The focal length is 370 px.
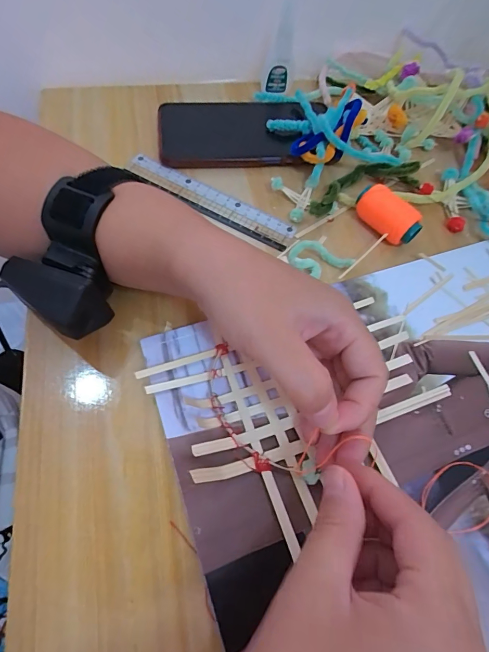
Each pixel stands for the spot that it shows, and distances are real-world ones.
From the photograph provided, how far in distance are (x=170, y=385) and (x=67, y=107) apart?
11.93 inches

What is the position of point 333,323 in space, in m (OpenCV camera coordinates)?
(0.045, -0.001, 0.185)

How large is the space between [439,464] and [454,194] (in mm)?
238

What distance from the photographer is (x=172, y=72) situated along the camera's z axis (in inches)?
14.73

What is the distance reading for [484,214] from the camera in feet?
1.006

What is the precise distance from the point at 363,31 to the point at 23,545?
55.7cm

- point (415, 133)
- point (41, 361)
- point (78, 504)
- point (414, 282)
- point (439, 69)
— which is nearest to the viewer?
point (78, 504)

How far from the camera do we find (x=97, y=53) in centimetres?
36.5

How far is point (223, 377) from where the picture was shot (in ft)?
0.795

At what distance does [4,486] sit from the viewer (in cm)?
24.6

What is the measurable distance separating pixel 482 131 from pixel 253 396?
33.8 cm

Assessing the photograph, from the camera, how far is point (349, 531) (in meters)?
0.151

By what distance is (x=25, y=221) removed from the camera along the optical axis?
22.4 centimetres

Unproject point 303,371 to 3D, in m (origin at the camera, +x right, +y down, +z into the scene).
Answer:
(0.026, 0.020, 0.162)

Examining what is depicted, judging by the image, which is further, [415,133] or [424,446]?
[415,133]

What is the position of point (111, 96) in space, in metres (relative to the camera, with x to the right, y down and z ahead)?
(-0.132, -0.228, 0.366)

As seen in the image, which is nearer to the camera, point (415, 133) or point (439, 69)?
point (415, 133)

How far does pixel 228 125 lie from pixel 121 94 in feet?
0.362

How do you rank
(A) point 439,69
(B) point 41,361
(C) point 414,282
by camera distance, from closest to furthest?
(B) point 41,361
(C) point 414,282
(A) point 439,69

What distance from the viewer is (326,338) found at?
0.622 ft

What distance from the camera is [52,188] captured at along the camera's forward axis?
213mm

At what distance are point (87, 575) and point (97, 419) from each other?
0.083 m
